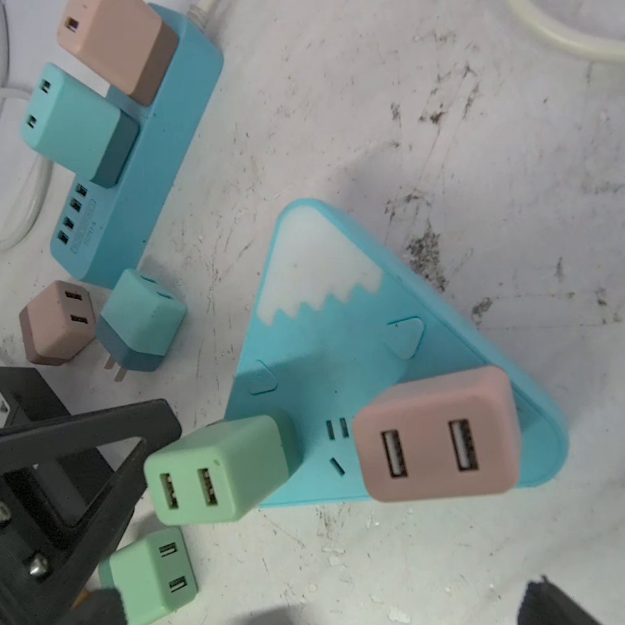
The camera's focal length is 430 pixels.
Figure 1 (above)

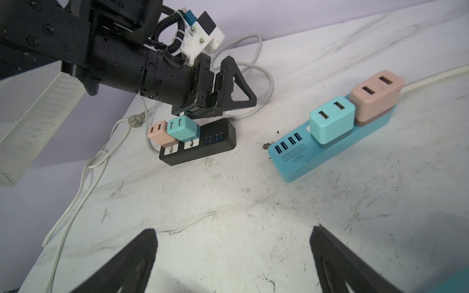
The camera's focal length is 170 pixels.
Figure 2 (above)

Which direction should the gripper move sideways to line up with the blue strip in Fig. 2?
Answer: Right
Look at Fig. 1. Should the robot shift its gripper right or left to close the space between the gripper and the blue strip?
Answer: Left
